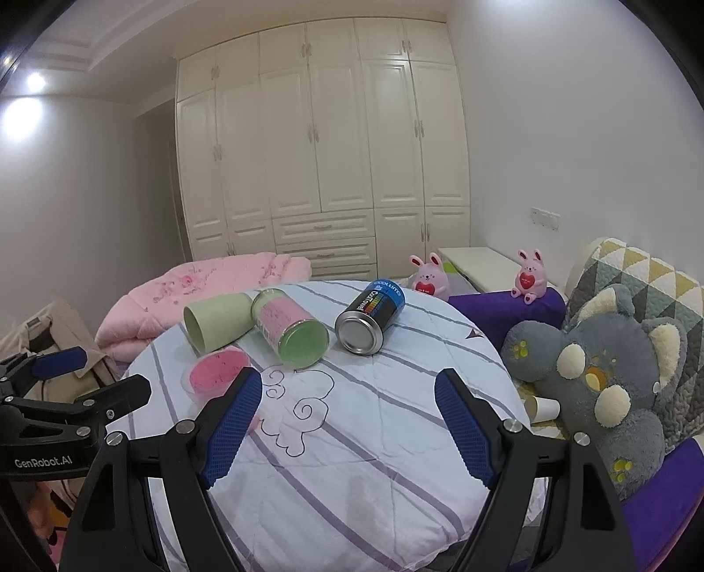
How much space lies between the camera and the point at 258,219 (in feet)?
6.578

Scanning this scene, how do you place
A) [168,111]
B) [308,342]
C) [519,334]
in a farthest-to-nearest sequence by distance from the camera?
[168,111] > [519,334] > [308,342]

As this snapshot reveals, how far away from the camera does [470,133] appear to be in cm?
163.0

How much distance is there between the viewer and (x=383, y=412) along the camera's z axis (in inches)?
9.62

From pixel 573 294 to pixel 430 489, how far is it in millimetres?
845

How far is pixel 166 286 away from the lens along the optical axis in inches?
43.90

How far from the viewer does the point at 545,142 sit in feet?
2.854

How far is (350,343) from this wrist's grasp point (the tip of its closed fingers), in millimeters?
207

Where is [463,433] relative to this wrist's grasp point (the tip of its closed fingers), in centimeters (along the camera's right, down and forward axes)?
(4.0, 1.0, -4.8)

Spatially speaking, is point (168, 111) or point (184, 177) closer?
point (184, 177)

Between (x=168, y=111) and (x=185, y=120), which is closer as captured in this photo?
(x=185, y=120)

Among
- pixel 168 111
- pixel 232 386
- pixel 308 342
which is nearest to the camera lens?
pixel 232 386

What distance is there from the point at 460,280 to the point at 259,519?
1.299 m

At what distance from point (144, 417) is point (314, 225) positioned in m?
1.942

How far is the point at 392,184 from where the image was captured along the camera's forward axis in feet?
6.230

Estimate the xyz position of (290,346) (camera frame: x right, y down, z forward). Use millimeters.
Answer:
(-65, 51, 303)

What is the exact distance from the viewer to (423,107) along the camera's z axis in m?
1.627

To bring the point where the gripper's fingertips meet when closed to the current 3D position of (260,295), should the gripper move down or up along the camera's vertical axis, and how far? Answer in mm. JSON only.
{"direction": "up", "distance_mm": 46}

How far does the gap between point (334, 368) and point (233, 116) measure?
7.275ft

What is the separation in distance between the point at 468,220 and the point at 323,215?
46.14 inches

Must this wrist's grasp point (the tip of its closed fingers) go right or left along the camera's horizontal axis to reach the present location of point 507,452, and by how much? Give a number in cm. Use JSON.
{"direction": "right", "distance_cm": 4.7}

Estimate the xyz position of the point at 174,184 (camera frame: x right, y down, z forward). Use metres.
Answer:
(-2.395, -1.633, 2.946)

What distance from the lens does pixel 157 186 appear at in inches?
102.59

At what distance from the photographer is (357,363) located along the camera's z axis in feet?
1.054

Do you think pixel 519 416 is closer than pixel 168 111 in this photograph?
Yes

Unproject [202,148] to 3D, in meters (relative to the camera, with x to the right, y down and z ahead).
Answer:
(-1.188, -1.264, 1.735)

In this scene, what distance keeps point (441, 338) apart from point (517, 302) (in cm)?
53.0
